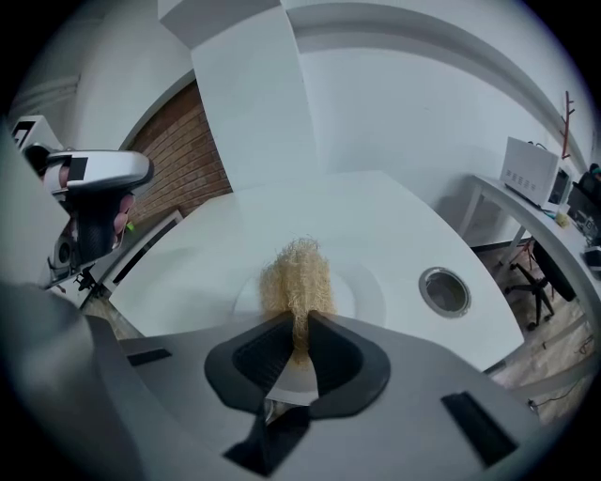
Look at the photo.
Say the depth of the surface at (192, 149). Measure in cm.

approx. 62.3 centimeters

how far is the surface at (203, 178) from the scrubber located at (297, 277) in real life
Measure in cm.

approx. 96.7 centimeters

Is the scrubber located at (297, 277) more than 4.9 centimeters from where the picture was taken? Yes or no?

yes

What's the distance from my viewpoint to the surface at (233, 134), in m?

approx. 0.439 meters

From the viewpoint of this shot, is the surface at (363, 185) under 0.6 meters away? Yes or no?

yes

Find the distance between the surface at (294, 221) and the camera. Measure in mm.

approx. 273 millimeters

